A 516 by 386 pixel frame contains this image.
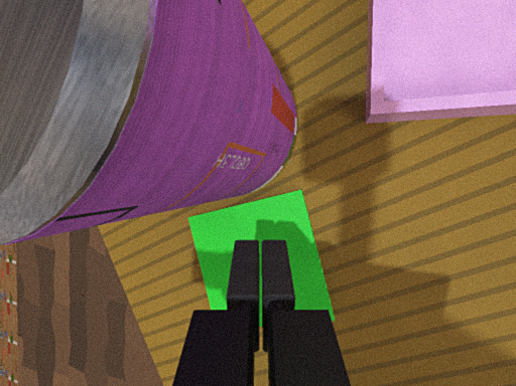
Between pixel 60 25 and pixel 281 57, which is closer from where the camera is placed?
pixel 60 25

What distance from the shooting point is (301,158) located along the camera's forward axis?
0.419ft

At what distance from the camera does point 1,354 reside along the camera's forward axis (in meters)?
1.451

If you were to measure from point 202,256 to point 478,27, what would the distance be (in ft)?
0.539

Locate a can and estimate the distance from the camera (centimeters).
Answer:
(133, 111), 3.0 centimeters

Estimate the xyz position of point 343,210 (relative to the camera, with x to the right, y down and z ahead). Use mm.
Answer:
(42, 9, 123)

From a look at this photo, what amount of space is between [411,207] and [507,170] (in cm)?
3.8

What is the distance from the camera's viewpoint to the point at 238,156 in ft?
0.218

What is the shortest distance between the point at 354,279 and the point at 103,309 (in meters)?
0.170

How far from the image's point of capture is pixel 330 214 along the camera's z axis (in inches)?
4.93

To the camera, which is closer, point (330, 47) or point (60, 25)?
point (60, 25)

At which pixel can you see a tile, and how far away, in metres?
(261, 225), 0.133 metres

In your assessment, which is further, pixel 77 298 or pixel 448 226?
pixel 77 298

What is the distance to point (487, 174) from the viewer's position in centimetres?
10.5

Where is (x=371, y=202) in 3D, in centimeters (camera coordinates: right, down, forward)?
(5.4, 0.5, 11.9)

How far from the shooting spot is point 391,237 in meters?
0.118

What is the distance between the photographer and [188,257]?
0.496 feet

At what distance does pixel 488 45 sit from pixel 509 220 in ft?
0.236

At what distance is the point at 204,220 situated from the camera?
14.3 centimetres
